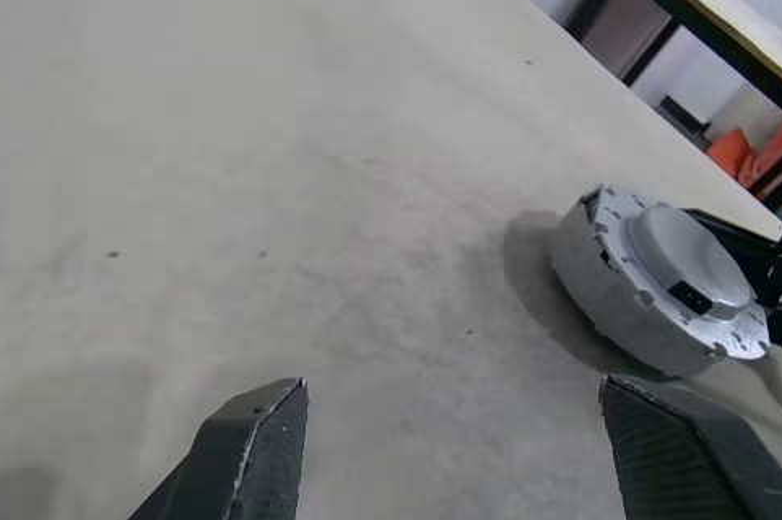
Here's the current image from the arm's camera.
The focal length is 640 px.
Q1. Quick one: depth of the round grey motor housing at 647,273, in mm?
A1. Estimated at 238 millimetres.

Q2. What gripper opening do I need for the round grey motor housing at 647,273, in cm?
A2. My estimate is 8.2 centimetres.

